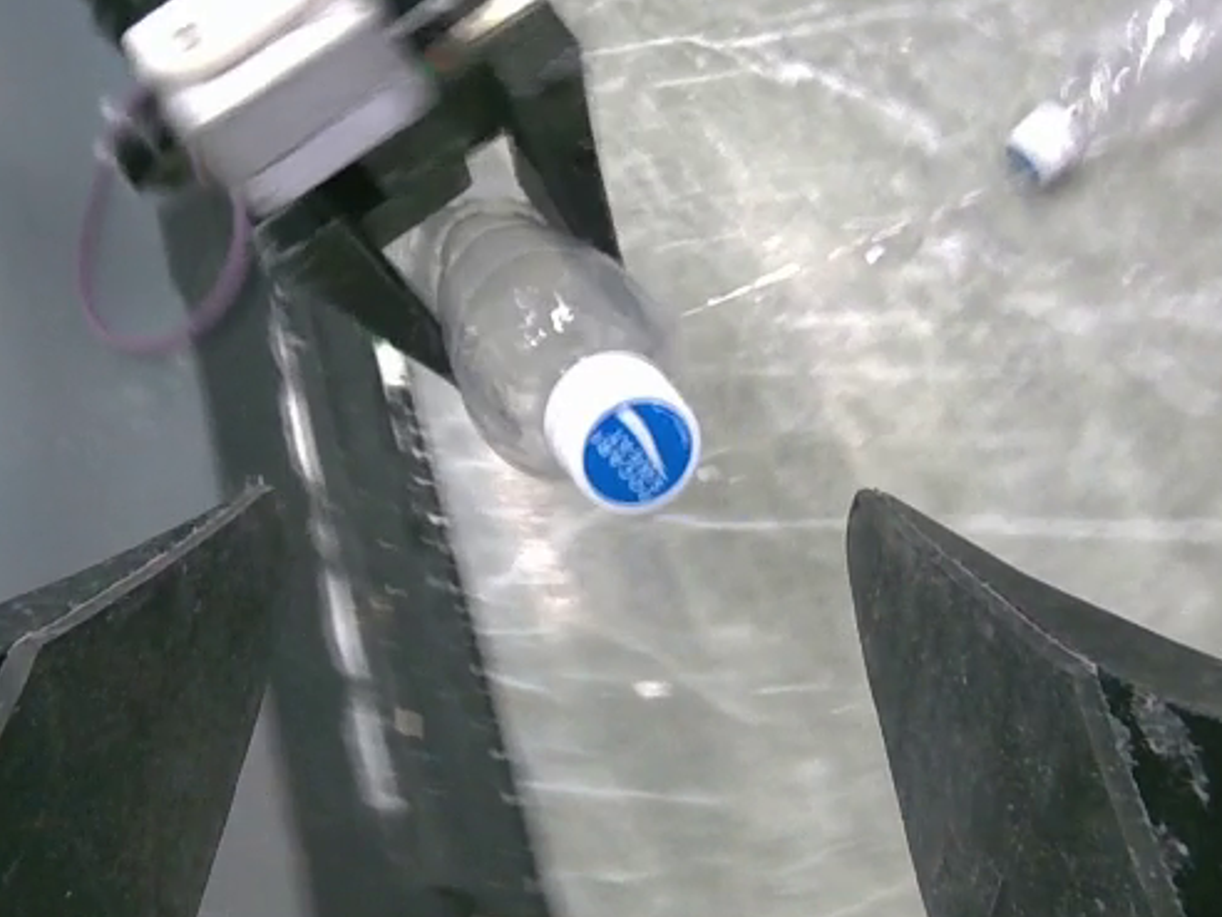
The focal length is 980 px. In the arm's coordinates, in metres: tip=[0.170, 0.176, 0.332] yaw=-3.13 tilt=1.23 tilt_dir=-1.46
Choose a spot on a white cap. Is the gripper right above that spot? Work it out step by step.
White cap: pixel (1041, 147)
Where the gripper would land: (793, 658)
Gap right in the image ≈ 0.136 m
Gap up in the image ≈ 0.235 m
Image right, in the arm's axes = (cos(yaw), sin(yaw)) = (cos(-3.13), sin(-3.13)) = (-1.000, -0.012)
Image up, in the arm's axes = (-sin(yaw), cos(yaw)) = (0.012, -1.000)
Move = gap right × image right + gap up × image up = 0.136 × (-1.000, -0.012) + 0.235 × (0.012, -1.000) = (-0.133, -0.237) m
Goal = tip + move = (0.170, 0.176) + (-0.133, -0.237) = (0.037, -0.061) m
Distance to move = √((-0.133)² + (-0.237)²) = 0.272 m
Lined up (within 0.02 m)? 0.272 ≥ 0.02, so no
